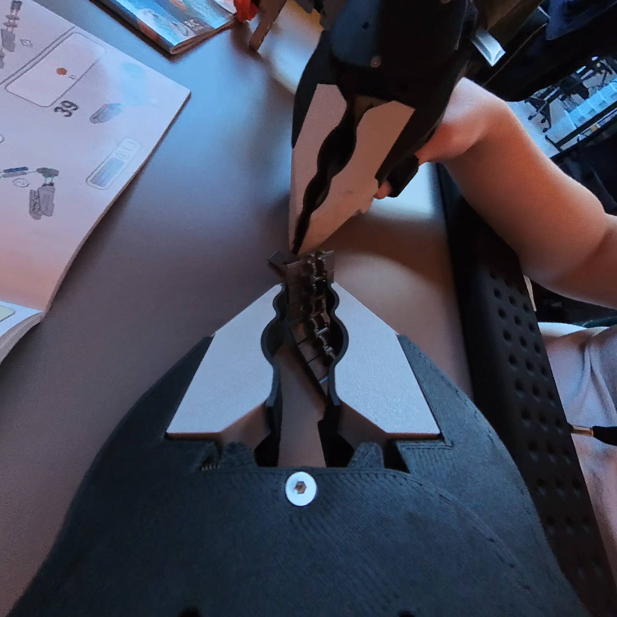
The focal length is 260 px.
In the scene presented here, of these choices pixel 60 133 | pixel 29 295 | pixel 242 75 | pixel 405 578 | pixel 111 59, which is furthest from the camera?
pixel 242 75

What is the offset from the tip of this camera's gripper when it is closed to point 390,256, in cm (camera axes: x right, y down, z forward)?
(7.3, -3.2, 7.7)

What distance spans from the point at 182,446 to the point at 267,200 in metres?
0.169

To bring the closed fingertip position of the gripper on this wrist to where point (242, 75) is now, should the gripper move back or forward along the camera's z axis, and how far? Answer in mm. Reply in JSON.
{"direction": "forward", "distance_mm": 73}

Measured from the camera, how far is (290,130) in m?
0.228

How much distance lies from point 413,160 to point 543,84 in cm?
127.1

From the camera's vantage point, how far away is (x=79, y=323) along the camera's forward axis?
0.115 m

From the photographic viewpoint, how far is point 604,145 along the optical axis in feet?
4.111

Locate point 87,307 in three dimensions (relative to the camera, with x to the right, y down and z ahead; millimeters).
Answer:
(-101, 0, 118)

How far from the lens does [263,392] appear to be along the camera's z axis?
0.242ft

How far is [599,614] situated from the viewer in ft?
0.527

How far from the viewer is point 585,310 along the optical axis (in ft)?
4.063

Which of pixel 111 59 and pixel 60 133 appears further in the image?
pixel 111 59

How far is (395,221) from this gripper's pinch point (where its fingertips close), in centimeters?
14.8

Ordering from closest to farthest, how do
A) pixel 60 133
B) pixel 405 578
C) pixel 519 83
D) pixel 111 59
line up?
pixel 405 578, pixel 60 133, pixel 111 59, pixel 519 83

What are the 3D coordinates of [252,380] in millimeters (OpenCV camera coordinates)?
(-17, 22, 78)

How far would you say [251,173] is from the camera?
0.626 ft

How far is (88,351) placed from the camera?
0.113 m

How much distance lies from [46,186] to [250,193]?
10.6 cm

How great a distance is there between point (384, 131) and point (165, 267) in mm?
143

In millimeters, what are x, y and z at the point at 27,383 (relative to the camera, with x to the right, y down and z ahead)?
(-110, 29, 101)

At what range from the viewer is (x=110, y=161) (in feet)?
0.472

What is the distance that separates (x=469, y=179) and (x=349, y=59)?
165mm

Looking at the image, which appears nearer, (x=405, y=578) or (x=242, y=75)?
(x=405, y=578)

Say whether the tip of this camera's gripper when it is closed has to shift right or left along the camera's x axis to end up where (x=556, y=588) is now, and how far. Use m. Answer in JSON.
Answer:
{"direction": "right", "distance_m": 0.040}

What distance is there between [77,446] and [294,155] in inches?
7.15
